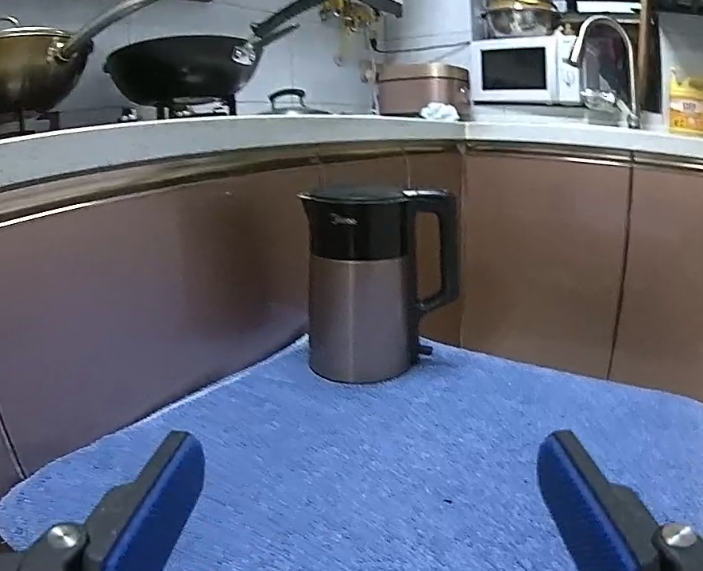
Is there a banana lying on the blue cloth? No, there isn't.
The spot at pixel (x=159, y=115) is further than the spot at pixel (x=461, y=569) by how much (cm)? 54.2 cm, approximately.
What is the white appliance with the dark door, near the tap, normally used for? It is a microwave, normally used for heating food.
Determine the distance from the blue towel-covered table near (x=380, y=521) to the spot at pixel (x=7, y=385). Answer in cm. approx 39.8 cm
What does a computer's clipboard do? It temporarily holds copied or cut data so that it can be pasted elsewhere.
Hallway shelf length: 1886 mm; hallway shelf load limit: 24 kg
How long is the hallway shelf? The hallway shelf is 1886 mm long.
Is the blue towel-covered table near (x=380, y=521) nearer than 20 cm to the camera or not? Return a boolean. False
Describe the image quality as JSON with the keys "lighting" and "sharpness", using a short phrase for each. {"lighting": "indoor, moderately bright", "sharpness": "slightly soft"}
